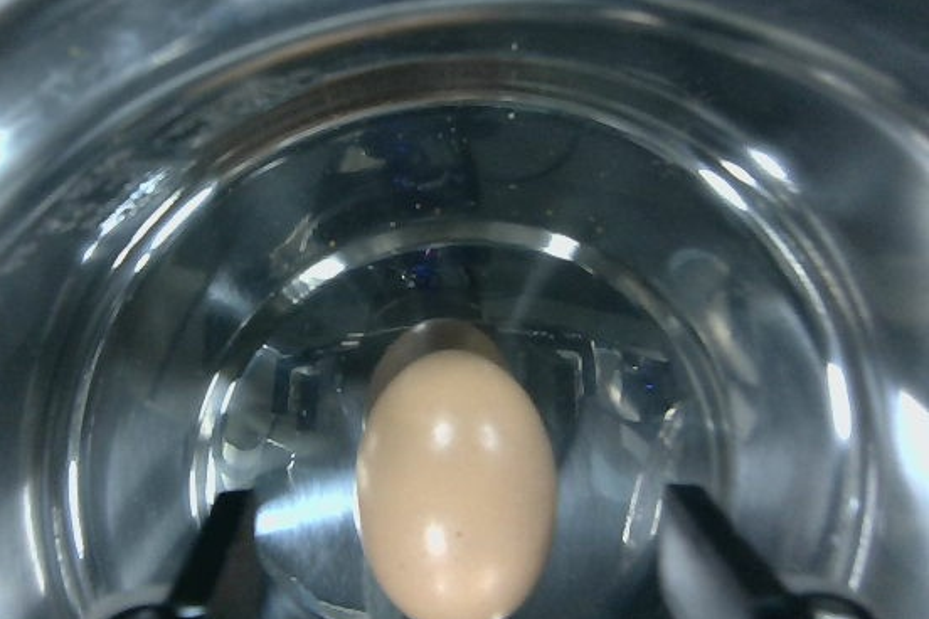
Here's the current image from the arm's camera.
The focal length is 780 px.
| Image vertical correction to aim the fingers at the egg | up |
